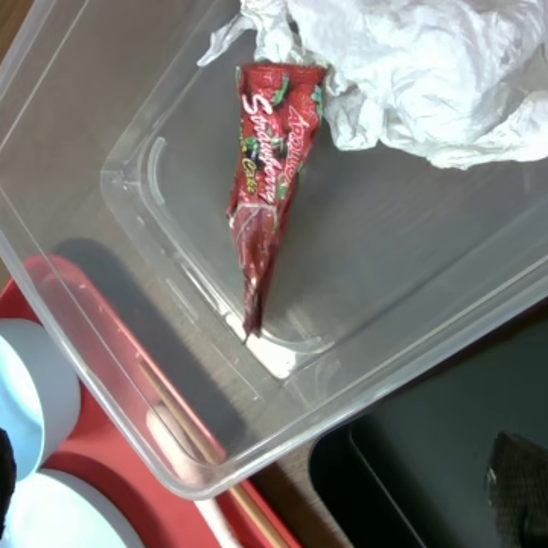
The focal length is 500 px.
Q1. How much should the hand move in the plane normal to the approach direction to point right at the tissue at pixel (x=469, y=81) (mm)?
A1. Move 66 mm right and 62 mm up.

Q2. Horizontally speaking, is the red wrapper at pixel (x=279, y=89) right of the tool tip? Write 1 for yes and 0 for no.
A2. 1

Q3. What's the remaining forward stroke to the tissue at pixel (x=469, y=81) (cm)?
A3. The tissue at pixel (x=469, y=81): 8.7 cm.

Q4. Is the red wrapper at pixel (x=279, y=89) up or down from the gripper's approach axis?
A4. It's up in the gripper's frame.

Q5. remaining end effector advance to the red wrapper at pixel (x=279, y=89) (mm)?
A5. That'd be 167 mm.

